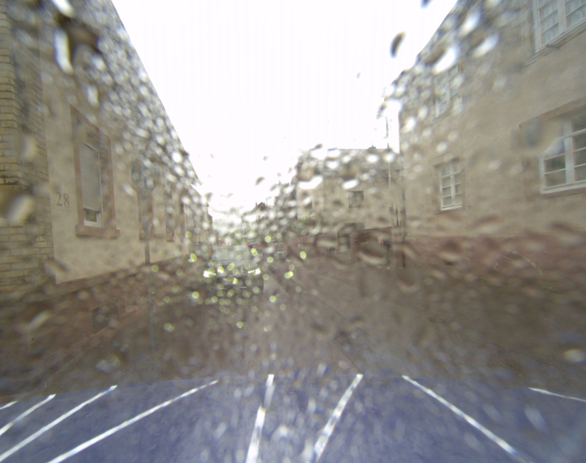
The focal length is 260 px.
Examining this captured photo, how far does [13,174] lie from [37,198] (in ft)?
1.46

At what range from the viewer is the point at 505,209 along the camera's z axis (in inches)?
265

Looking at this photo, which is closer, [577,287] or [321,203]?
[577,287]

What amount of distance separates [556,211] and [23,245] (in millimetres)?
8860

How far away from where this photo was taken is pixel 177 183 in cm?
1212

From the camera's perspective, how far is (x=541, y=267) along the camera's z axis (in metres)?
5.97

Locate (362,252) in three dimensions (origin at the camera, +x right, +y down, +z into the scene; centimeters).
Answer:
(346, 109, 1365)

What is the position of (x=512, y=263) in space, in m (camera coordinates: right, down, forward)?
(5.06, 0.76, 6.53)

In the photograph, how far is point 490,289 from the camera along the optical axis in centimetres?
698

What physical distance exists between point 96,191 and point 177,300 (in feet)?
12.9

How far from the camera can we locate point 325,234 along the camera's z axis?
2094 centimetres

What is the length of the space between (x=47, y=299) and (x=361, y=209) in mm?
20709

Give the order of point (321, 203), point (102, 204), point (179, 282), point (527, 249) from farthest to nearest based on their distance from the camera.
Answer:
point (321, 203)
point (179, 282)
point (527, 249)
point (102, 204)

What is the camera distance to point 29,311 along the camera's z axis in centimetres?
269

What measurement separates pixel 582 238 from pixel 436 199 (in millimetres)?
3872

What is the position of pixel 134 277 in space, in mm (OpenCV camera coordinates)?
(-3718, 1082, 5761)

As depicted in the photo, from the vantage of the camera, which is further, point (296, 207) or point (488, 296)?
point (296, 207)

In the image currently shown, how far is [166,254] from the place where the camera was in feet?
30.0

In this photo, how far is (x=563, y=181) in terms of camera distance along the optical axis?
617cm

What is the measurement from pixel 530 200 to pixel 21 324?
9079mm

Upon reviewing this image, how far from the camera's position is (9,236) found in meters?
2.62

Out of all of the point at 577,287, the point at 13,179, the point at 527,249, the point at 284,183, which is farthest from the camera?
the point at 284,183
